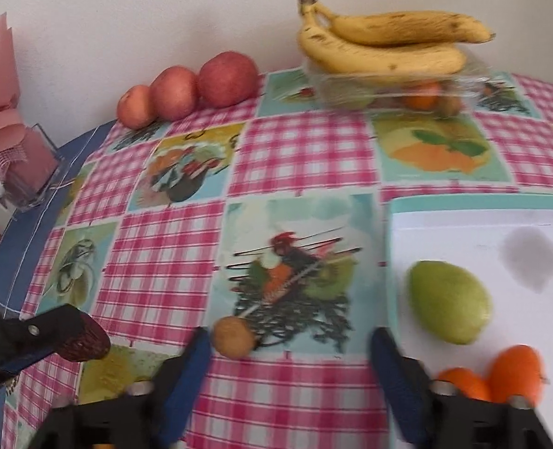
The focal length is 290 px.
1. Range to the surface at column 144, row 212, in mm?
It's 259 millimetres away.
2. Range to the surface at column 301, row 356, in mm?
It's 152 millimetres away.
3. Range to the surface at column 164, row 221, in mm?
It's 244 millimetres away.
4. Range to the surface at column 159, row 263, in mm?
It's 221 millimetres away.
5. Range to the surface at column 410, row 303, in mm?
It's 148 millimetres away.
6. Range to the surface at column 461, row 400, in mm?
It's 60 millimetres away.
